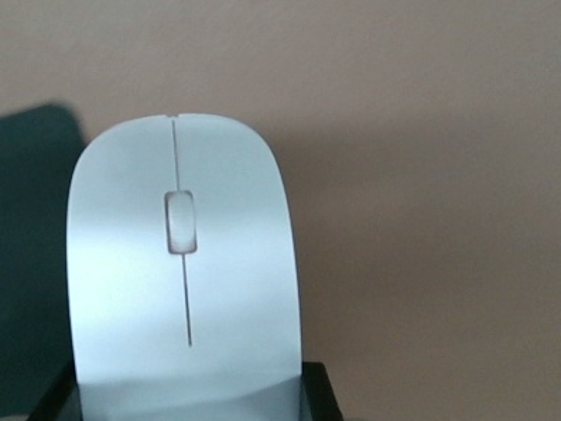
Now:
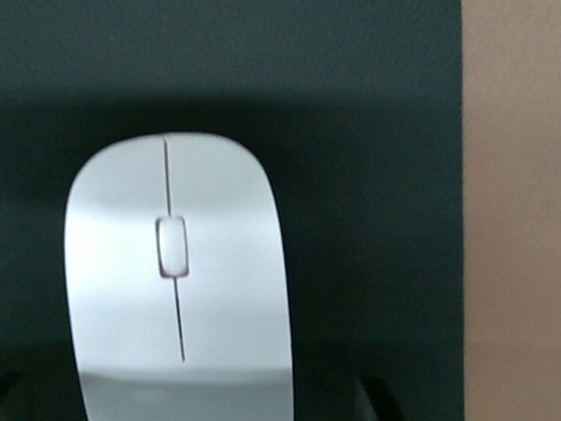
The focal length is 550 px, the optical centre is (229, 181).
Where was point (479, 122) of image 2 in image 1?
hidden
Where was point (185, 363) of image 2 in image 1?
moved
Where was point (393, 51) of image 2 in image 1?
[52, 183]
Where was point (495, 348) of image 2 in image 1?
hidden
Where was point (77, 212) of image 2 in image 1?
moved
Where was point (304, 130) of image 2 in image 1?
[11, 238]
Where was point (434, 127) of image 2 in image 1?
hidden
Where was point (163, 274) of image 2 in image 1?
moved
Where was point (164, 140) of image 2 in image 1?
moved
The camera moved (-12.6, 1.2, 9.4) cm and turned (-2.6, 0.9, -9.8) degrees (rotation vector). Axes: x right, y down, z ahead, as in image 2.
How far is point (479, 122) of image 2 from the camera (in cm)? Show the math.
Same point in image 1: hidden, so can't triangulate
Depth: about 15.6 cm
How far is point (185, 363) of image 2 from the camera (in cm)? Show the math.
Same point in image 1: it moved, so can't triangulate
Depth: about 14.1 cm
